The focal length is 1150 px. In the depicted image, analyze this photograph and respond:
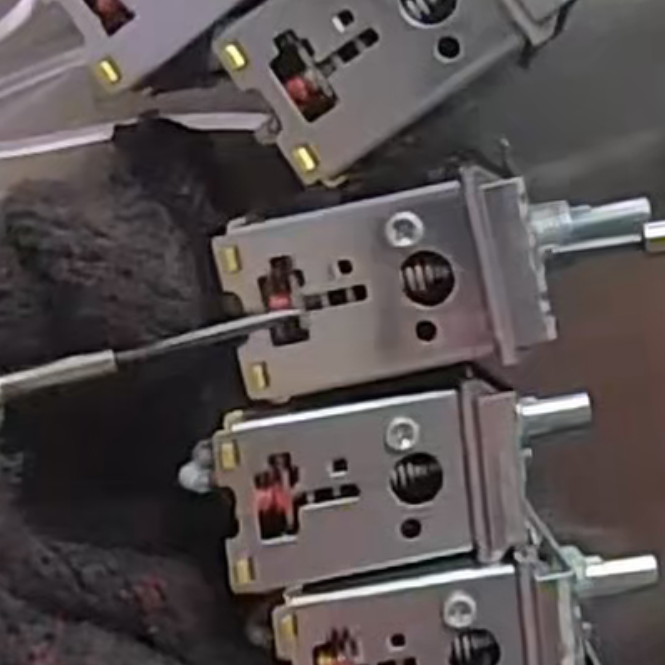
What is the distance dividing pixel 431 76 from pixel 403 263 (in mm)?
23

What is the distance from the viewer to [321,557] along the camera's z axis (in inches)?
5.80

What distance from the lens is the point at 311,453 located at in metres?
0.144

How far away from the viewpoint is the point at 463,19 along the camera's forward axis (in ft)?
0.427

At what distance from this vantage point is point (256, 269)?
0.140 m

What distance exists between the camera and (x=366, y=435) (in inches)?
5.69

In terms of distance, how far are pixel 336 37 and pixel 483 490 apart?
0.195 ft

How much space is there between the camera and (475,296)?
138mm

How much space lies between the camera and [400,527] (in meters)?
0.148

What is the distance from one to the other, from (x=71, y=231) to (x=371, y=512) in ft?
0.167

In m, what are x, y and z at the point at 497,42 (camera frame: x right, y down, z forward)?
(0.019, -0.033, 0.130)

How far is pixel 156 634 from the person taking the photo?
154mm

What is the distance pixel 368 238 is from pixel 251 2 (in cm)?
3.1

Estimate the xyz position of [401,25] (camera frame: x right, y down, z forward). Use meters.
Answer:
(0.008, -0.036, 0.131)

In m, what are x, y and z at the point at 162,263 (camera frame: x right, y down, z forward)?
(-0.020, -0.008, 0.137)

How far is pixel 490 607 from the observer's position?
0.149 metres
